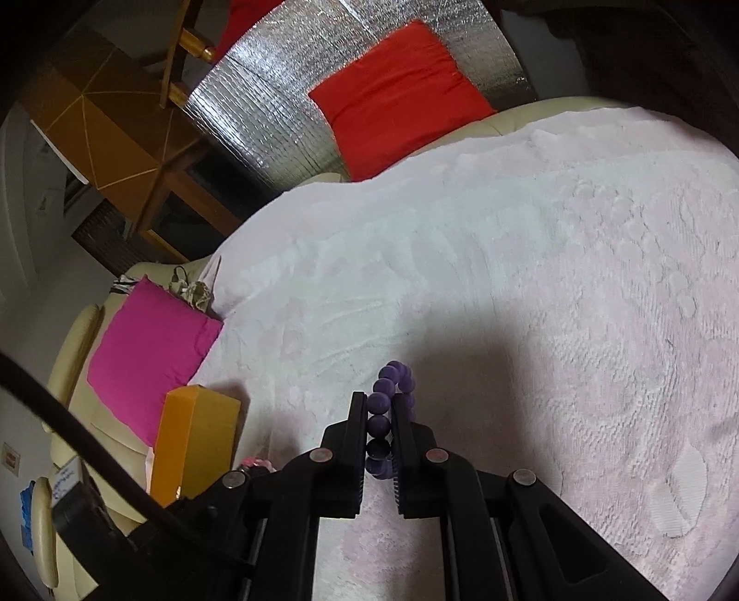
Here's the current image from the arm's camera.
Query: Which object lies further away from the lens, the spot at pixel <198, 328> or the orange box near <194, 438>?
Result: The spot at pixel <198, 328>
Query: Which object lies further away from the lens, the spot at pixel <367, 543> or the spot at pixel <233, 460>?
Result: The spot at pixel <233, 460>
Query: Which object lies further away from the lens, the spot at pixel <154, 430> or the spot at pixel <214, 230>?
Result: The spot at pixel <214, 230>
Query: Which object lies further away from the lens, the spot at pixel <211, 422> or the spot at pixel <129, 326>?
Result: The spot at pixel <129, 326>
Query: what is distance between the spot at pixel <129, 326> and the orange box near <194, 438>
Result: 539 millimetres
